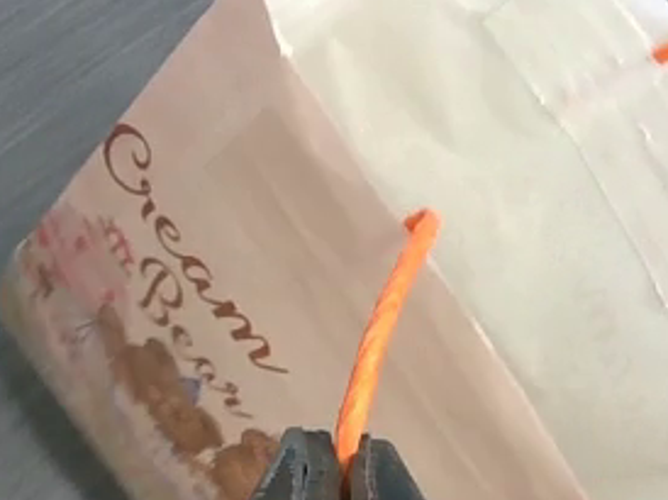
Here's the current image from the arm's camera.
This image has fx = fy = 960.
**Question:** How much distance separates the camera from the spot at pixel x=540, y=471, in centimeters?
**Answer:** I'd say 21.0cm.

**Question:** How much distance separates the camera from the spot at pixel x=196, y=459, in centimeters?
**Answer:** I'd say 35.9cm.

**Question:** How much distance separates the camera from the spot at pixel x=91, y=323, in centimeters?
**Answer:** I'd say 36.8cm.

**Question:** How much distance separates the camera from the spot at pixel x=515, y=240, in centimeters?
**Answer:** I'd say 30.9cm.

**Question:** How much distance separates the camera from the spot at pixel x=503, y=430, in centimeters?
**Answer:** I'd say 21.2cm.

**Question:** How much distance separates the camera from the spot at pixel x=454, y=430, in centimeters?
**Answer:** I'd say 22.0cm.

